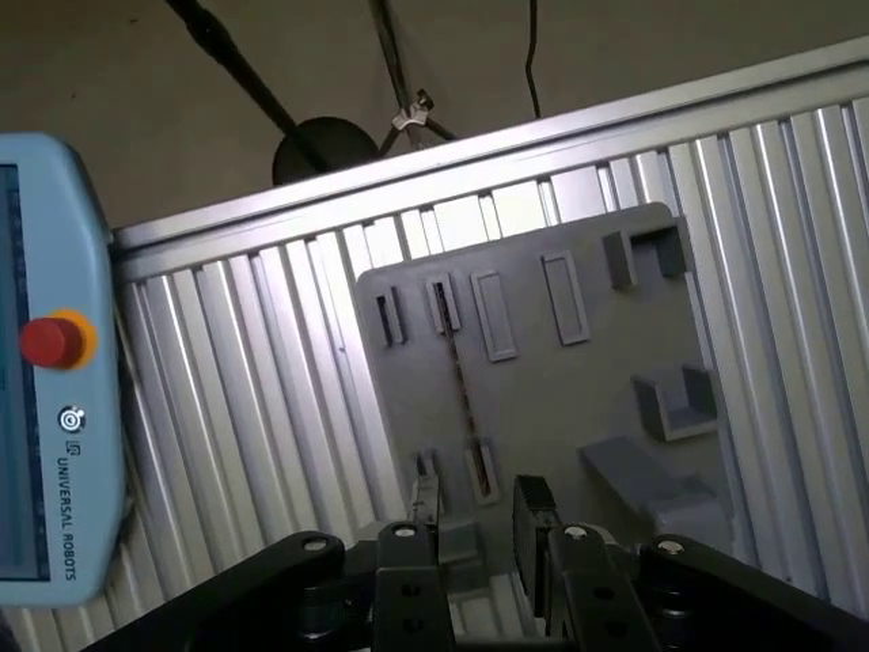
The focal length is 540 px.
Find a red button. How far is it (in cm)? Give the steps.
Position in the image: (52, 342)
Opposite edges: (51, 318), (51, 367)
Size in the image = 367 − 318 = 49 px
Physical size ≈ 2.8 cm
Depth = focal length × physical size / size in the image = 540 × 2.8 / 49 = 30.9 cm
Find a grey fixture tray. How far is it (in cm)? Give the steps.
Position in the image: (589, 386)
Opposite edges: (390, 434), (711, 372)
Size in the image = √((711 − 390)² + (434 − 372)²) = 327 px
Physical size ≈ 20.2 cm
Depth = focal length × physical size / size in the image = 540 × 20.2 / 327 = 33.4 cm
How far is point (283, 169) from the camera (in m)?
1.106
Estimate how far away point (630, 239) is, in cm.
30.8
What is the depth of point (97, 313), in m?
0.321
